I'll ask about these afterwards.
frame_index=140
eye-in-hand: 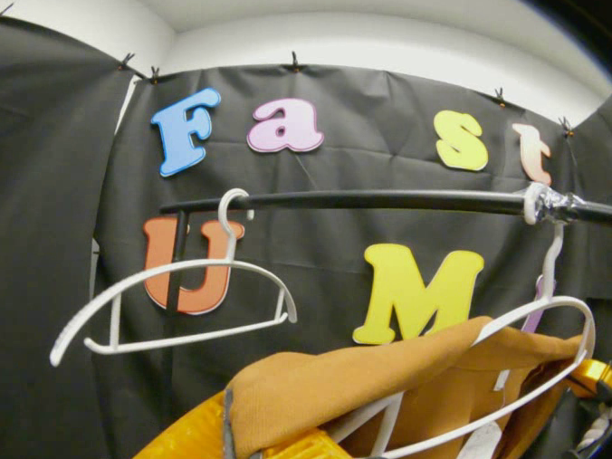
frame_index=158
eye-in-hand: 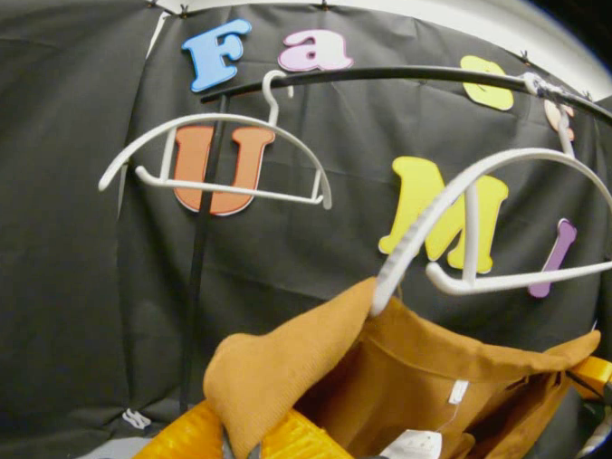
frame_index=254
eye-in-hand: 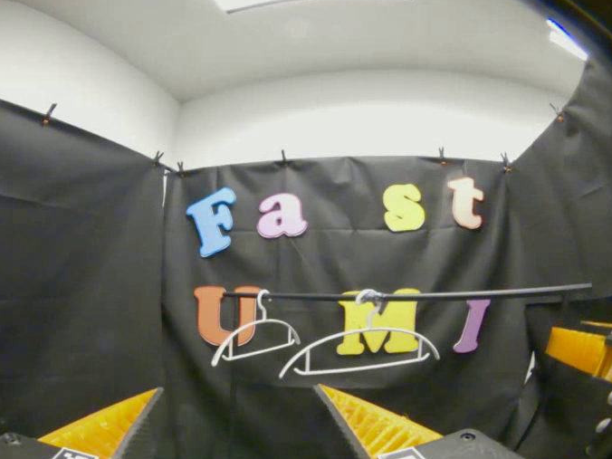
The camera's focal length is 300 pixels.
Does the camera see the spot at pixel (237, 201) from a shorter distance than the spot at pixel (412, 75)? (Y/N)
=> Y.
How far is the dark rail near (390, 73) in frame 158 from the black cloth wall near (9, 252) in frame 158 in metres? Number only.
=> 0.885
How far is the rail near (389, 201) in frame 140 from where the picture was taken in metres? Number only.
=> 0.222
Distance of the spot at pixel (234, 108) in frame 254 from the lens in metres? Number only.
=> 1.920
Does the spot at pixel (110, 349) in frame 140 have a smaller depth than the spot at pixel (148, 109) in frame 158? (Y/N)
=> Y.
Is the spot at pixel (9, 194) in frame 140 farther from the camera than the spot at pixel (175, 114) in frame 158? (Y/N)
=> N.
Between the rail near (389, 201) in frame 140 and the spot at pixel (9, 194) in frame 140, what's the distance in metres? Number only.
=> 0.835
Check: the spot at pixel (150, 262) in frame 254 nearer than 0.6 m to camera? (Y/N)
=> N.
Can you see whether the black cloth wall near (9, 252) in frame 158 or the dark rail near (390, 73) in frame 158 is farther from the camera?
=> black cloth wall
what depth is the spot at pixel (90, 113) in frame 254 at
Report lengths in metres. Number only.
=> 1.207
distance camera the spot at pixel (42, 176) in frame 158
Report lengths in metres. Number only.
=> 0.513
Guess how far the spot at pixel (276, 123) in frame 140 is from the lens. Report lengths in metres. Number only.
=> 0.790
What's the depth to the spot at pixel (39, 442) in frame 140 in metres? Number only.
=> 0.319
